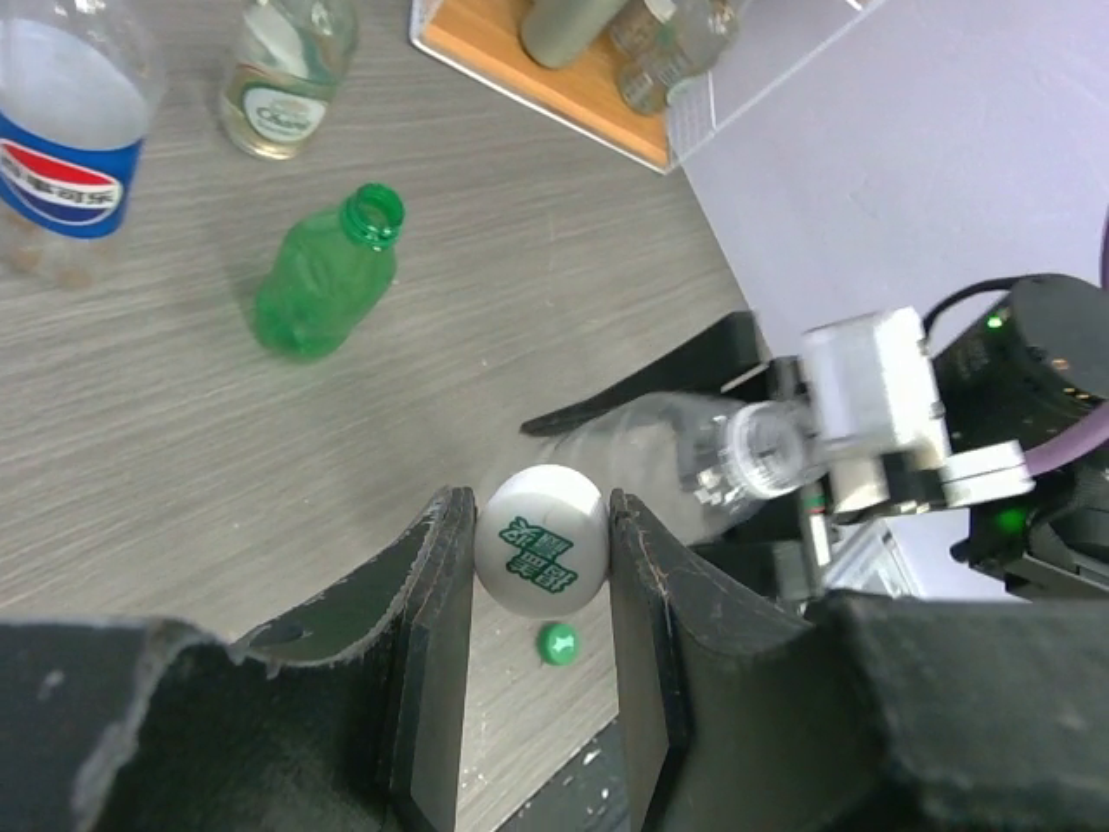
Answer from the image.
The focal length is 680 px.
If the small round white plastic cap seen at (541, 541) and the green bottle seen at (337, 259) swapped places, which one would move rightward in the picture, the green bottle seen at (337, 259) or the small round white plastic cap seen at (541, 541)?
The green bottle.

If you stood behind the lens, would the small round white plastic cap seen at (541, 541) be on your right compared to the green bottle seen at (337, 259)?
Yes.

